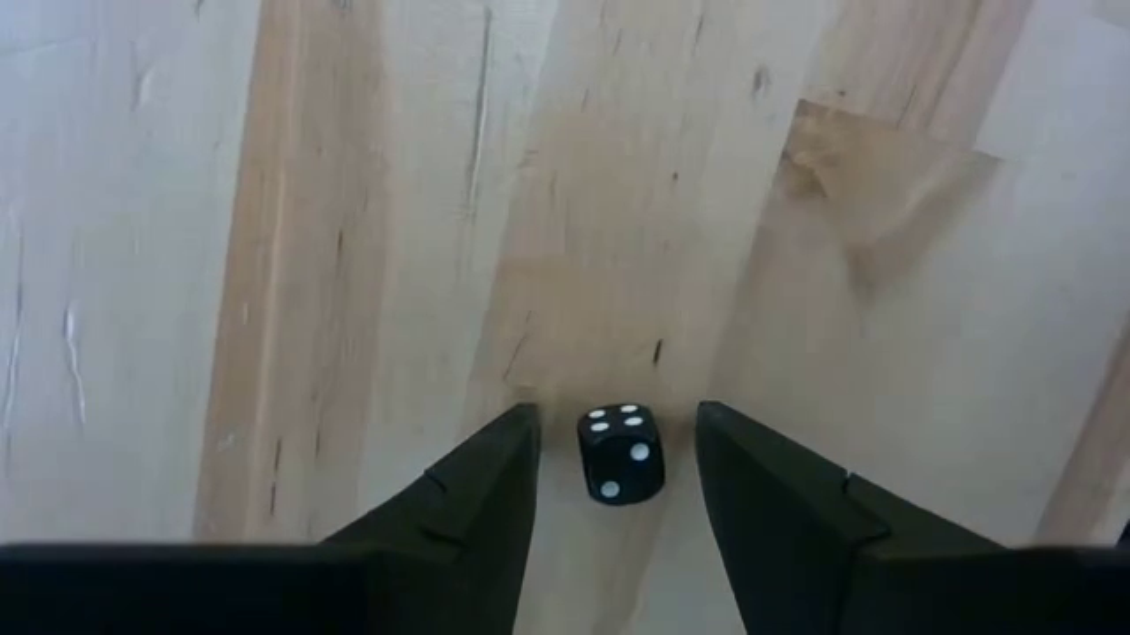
Q: Depth reading at the small black die? Roughly is fine. Write numbers in words.
A: Four inches.
Q: Width of the small black die greater than 1.1 inches? Answer yes or no.
A: No.
